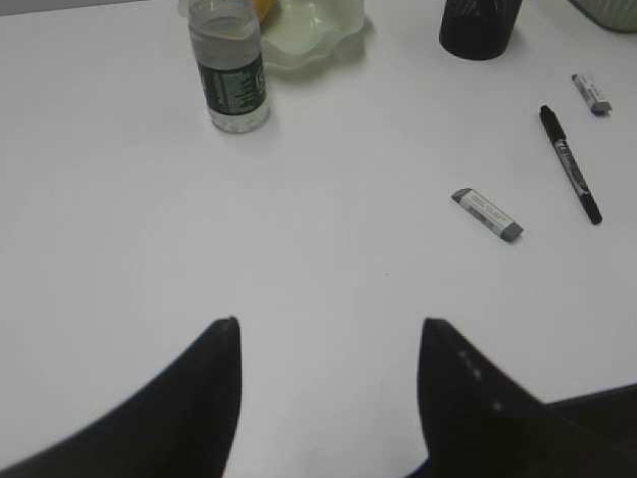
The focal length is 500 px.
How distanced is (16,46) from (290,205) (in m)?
0.398

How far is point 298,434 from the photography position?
0.330 metres

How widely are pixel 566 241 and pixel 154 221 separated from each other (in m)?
0.343

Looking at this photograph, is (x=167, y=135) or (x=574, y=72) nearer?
(x=167, y=135)

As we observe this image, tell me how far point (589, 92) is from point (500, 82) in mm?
86

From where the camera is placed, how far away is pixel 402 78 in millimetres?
537

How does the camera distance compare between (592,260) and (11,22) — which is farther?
(11,22)

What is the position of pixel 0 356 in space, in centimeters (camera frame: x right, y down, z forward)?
(-22.4, 8.3, 36.0)

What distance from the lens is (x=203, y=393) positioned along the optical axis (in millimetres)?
89

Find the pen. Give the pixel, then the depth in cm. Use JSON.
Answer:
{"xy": [571, 161], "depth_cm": 45.8}

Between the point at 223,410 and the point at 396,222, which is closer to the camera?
the point at 223,410

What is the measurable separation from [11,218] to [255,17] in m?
0.268

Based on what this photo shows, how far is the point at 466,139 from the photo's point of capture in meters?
0.484

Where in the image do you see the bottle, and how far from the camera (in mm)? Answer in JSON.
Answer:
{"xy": [228, 69], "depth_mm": 428}

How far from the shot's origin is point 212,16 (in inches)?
15.84

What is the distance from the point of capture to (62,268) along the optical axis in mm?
402

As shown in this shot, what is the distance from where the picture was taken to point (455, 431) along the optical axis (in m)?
0.094

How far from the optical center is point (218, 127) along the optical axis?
49.0cm

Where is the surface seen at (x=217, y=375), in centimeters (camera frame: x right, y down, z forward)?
(-1.9, 2.6, 9.8)
